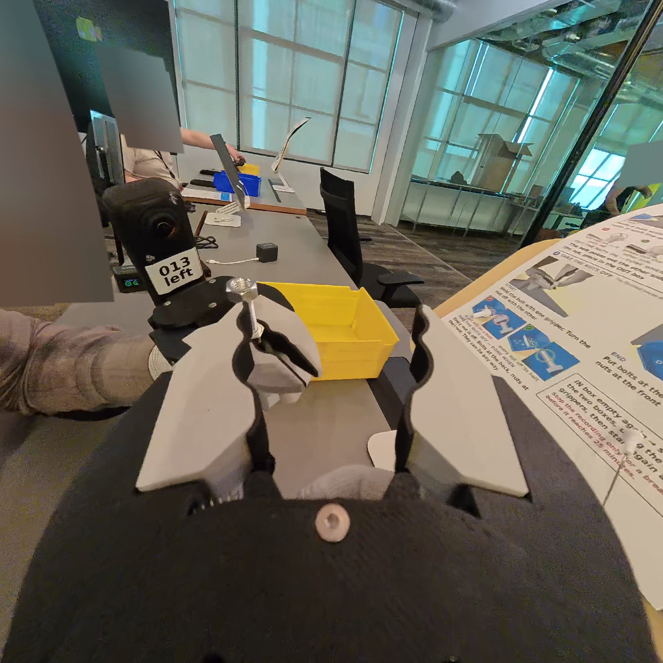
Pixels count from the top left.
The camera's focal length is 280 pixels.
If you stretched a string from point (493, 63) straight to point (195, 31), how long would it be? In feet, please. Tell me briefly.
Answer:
14.1 ft or so.
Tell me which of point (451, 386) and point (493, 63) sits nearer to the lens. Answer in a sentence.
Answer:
That would be point (451, 386).
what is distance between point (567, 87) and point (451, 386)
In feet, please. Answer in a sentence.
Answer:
It comes to 23.1 ft.
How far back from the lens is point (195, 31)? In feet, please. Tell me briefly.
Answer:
Depth: 11.6 ft.
